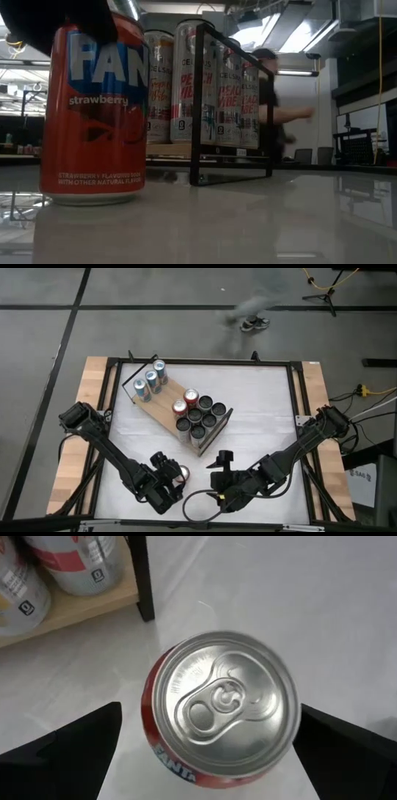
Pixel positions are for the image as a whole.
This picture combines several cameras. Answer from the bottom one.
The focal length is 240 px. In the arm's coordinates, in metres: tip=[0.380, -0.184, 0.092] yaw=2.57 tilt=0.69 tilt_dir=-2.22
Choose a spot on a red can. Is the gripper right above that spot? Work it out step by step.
Red can: pixel (221, 712)
Spot straight below the gripper: (201, 712)
Error right in the image ~ 0.002 m
Error up in the image ~ -0.006 m
Image right, in the arm's axes = (cos(yaw), sin(yaw)) = (cos(2.57), sin(2.57)) = (-0.841, 0.541)
Image up, in the arm's axes = (-sin(yaw), cos(yaw)) = (-0.541, -0.841)
Move = error right * image right + error up * image up = 0.002 * (-0.841, 0.541) + (-0.006) * (-0.541, -0.841) = (0.002, 0.006) m
Target = tip + move = (0.380, -0.184) + (0.002, 0.006) = (0.382, -0.178) m
Length of the move = sqrt(0.002**2 + 0.006**2) = 0.006 m
Lined up (within 0.02 m)? 0.006 < 0.02, so yes
